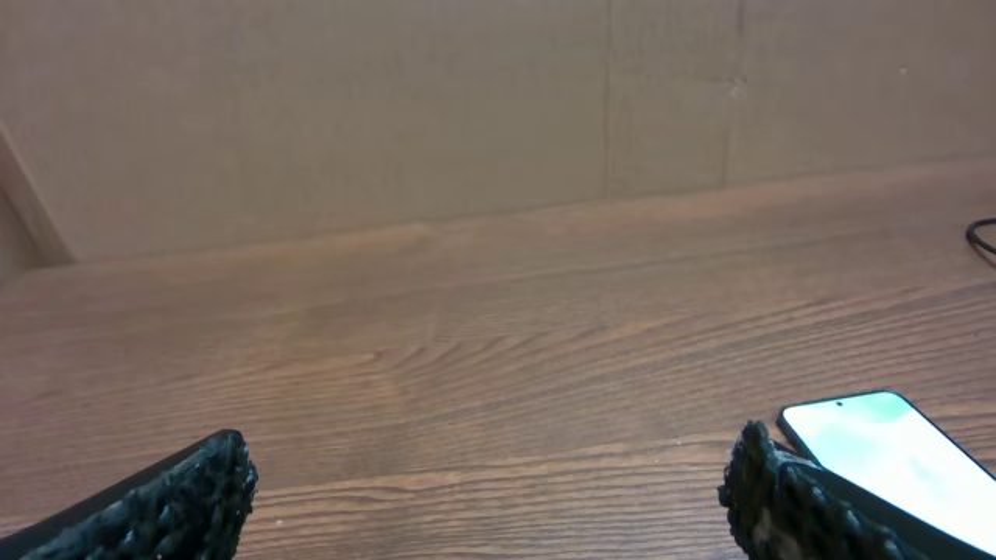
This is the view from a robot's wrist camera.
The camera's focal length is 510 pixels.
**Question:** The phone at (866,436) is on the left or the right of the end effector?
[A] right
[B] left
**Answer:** A

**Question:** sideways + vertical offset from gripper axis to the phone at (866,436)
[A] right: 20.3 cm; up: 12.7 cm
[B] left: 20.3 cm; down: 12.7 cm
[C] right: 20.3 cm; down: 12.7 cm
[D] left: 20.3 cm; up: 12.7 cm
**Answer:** C

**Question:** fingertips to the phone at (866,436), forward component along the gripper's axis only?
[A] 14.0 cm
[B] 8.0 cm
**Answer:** A

